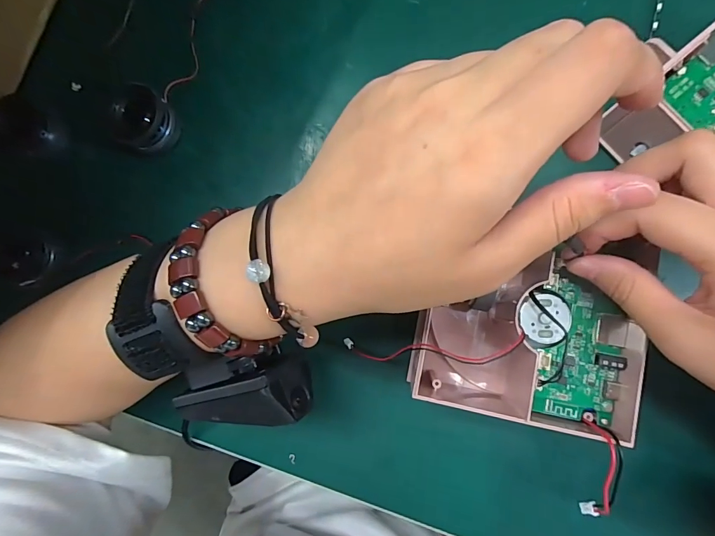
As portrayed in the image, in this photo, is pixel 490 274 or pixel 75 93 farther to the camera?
pixel 75 93

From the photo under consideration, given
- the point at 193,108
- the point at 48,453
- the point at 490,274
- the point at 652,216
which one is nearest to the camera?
the point at 490,274

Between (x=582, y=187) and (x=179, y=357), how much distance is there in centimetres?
15.3

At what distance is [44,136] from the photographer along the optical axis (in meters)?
0.26

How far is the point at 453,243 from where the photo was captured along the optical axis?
0.11 m

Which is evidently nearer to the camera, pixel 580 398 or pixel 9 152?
pixel 580 398

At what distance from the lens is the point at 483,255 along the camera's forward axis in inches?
4.59

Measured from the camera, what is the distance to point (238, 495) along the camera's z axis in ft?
1.16

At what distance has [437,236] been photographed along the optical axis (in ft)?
0.36

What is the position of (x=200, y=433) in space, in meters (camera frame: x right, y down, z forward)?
(-0.100, 0.106, 0.246)

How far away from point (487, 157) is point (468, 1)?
0.727ft

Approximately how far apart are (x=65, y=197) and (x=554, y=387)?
324mm

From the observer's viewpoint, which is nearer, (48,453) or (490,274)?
(490,274)

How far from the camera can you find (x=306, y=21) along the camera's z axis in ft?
0.84

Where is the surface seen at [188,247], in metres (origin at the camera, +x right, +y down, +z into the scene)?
(-0.062, -0.007, 0.141)

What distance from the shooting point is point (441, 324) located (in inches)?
8.88

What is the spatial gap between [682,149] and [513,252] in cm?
9.6

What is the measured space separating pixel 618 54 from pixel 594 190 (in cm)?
3.6

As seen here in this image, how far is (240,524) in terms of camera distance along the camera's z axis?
350mm

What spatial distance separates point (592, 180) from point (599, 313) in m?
0.10

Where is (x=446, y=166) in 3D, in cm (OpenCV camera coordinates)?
(2.4, -2.8, 10.5)

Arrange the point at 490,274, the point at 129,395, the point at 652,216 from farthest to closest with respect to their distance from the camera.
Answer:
the point at 129,395
the point at 652,216
the point at 490,274

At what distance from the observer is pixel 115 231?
0.901 ft
